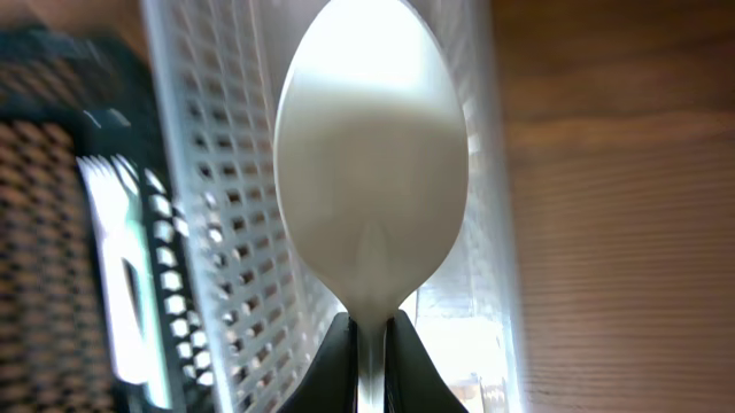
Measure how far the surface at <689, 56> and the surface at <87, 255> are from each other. 15.4 inches
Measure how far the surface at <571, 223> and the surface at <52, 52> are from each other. 14.1 inches
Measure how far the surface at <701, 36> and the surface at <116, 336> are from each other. 15.8 inches
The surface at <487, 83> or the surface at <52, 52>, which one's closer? the surface at <487, 83>
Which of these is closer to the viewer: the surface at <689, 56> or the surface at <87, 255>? the surface at <689, 56>
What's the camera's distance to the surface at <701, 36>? 7.3 inches
